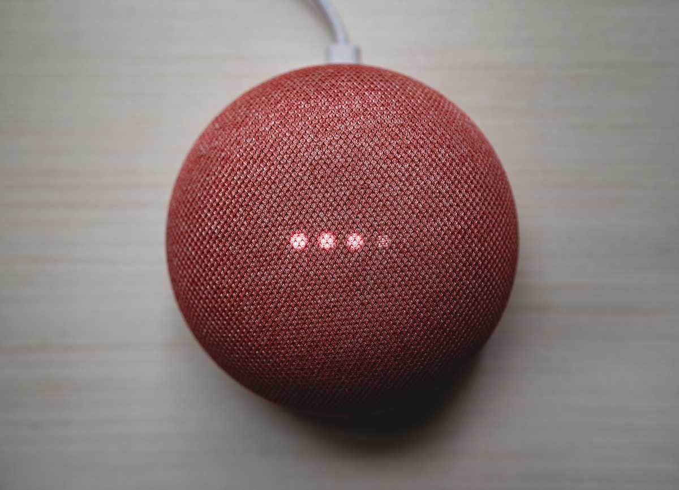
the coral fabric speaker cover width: 9.7 centimeters
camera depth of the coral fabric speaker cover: 15.2 centimeters
